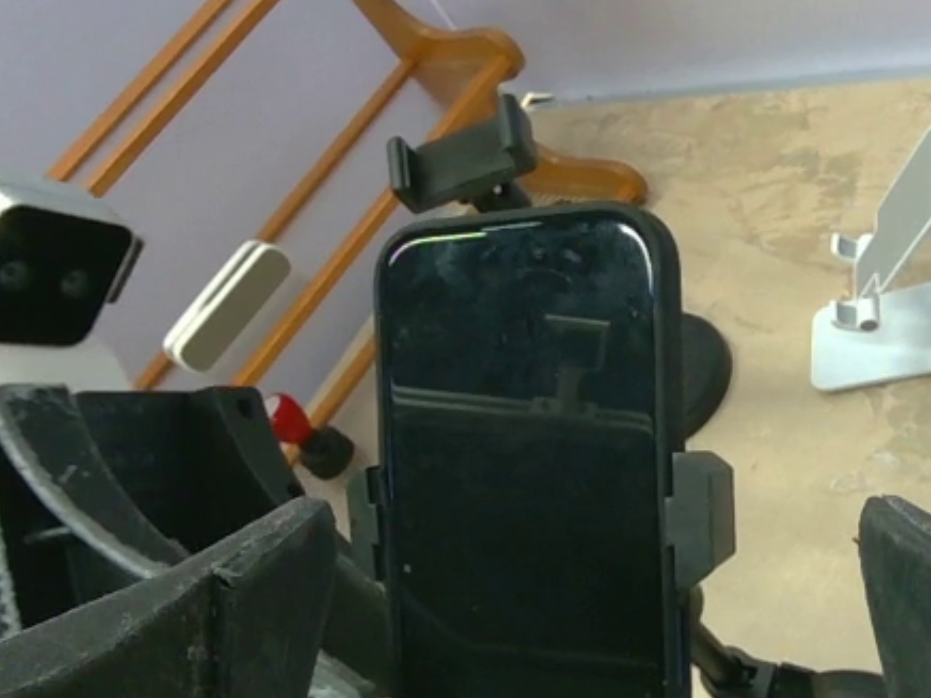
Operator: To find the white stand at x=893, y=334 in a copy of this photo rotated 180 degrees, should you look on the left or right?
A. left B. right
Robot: A
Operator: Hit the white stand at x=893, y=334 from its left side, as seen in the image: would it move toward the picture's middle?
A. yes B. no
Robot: B
